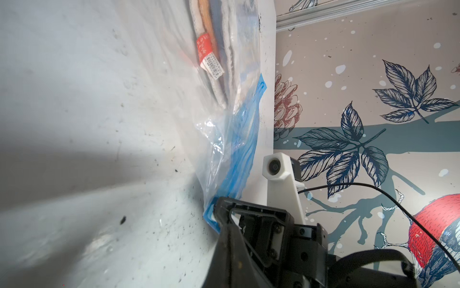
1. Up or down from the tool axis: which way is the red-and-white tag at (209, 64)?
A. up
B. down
A.
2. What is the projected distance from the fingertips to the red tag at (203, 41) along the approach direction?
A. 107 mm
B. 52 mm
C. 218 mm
A.
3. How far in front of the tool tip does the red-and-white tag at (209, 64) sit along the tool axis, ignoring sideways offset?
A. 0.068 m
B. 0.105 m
B.
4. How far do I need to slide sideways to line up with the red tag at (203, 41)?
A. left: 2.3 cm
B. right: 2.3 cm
A.
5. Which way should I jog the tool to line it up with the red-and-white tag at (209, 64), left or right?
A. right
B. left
B.
